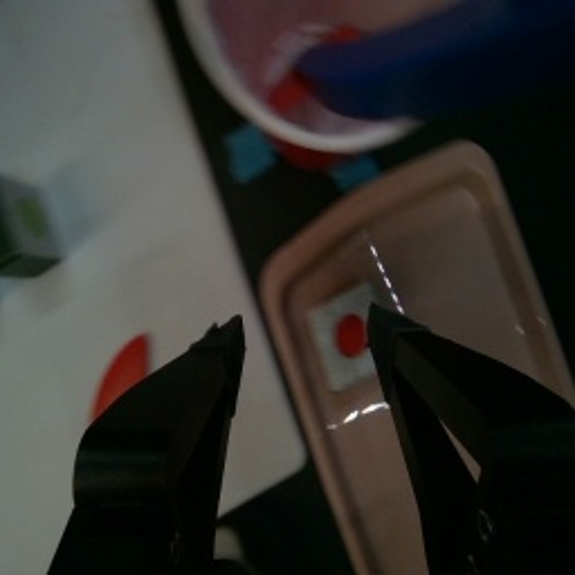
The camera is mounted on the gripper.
distance camera the small toy near (347,338)
In inches, please.
I'd estimate 8.3 inches.
Depth reading at the pink tray near (450,293), in inches?
Depth: 8.4 inches.
closer to camera: pixel (472,425) or pixel (194,367)?
pixel (472,425)
